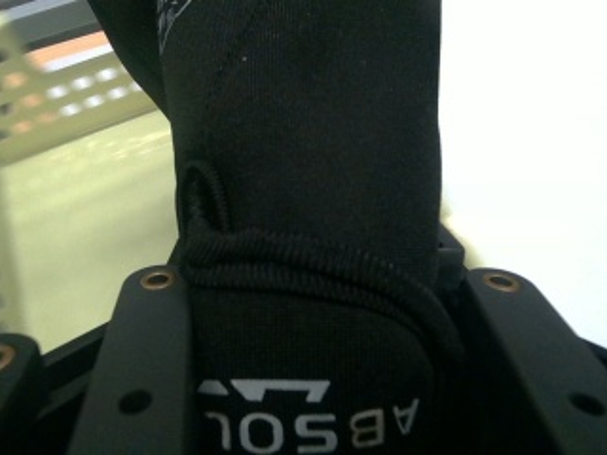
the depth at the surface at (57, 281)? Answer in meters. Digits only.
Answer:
0.223
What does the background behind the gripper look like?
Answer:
It is blurry, with a pale yellow surface and a perforated yellowish edge on the left, and bright white on the right.
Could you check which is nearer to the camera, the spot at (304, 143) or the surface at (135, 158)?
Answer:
spot at (304, 143)
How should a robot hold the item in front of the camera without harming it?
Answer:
Grip it firmly but gently, since it looks like soft fabric that could snag or stretch.
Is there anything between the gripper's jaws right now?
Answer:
Yes, a black fabric item with corded trim and pale lettering is between the jaws.
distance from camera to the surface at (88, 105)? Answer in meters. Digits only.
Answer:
0.250
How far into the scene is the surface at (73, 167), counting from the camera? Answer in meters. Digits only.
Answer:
0.252
